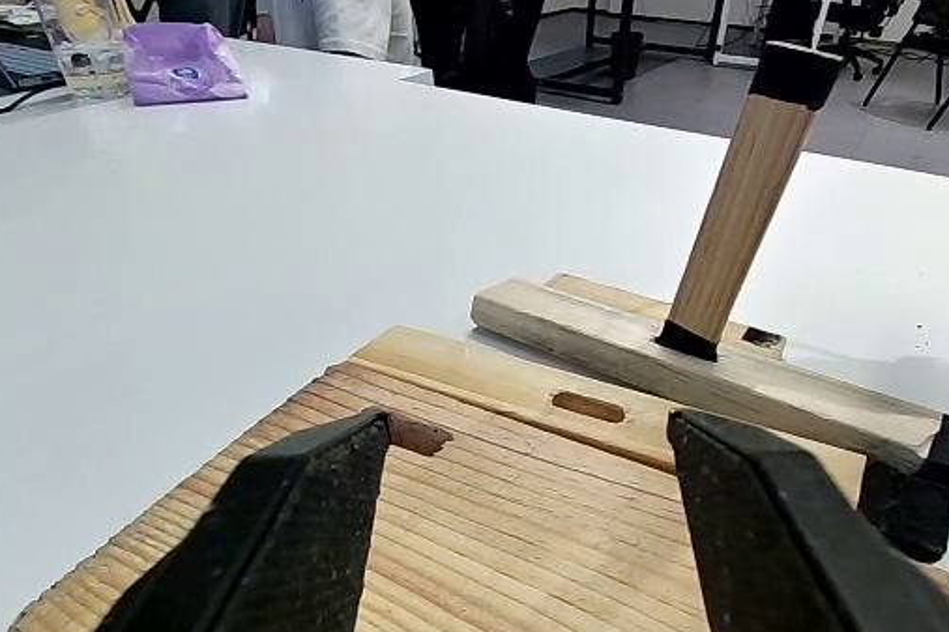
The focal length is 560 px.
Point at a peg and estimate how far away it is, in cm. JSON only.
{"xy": [740, 206], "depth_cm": 22.6}
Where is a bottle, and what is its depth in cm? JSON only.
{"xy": [75, 17], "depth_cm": 60.1}
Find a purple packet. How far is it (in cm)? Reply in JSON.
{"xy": [184, 62], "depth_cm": 63.4}
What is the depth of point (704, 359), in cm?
25.9
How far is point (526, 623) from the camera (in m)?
0.159
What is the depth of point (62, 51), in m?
0.617
